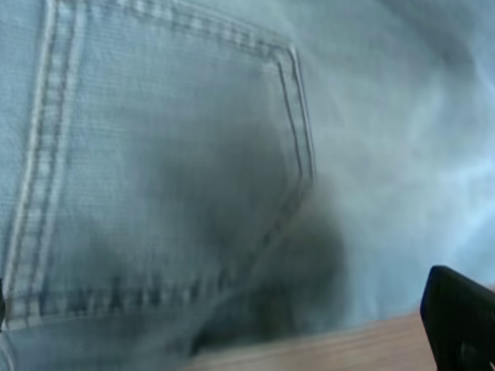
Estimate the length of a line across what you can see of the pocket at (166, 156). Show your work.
True span ≈ 13.1 cm
Edge pixels: (145, 309), (189, 4)
Span in the image = √((189 - 145)² + (309 - 4)²) = 308 px
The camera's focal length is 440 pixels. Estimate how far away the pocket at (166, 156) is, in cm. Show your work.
Depth = focal length · true span / span in the image = 440 · 13.1 / 308 = 18.7 cm
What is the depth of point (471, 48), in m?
0.288
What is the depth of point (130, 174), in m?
0.180
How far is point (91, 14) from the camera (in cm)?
16.2
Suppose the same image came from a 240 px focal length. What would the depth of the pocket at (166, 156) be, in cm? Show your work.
Depth = focal length · true span / span in the image = 240 · 13.1 / 308 = 10.2 cm
